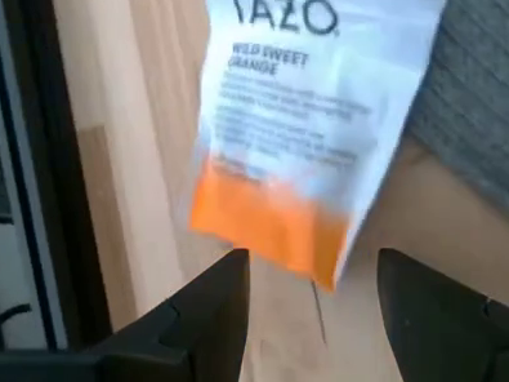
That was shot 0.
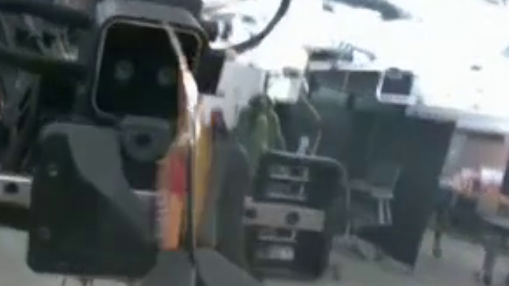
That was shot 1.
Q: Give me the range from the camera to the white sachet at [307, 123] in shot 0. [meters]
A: 0.11 m.
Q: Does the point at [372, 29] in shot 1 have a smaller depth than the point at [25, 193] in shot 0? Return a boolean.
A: False
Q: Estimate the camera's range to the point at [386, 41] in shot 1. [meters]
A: 5.12 m.
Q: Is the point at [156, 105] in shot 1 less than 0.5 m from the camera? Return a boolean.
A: True
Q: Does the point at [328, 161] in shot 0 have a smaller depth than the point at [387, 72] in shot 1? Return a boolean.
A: True
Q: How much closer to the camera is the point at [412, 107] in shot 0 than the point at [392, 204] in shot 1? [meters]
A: 4.89 m.
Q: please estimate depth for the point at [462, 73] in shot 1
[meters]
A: 4.96 m.
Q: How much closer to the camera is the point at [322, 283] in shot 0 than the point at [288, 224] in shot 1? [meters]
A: 0.15 m.
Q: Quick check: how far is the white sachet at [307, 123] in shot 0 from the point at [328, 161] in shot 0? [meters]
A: 0.01 m.
